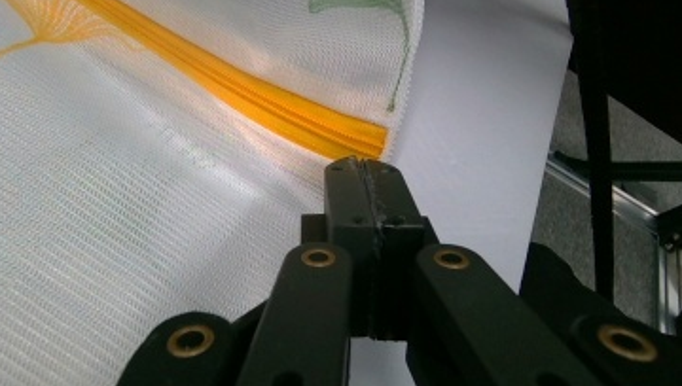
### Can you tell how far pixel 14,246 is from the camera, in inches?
3 inches.

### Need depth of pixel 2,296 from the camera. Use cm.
8 centimetres.

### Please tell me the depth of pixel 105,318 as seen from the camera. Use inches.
3 inches.

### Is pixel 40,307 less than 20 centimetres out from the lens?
Yep.

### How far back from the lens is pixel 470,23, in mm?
165 millimetres.

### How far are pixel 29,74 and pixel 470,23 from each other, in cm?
15 centimetres.

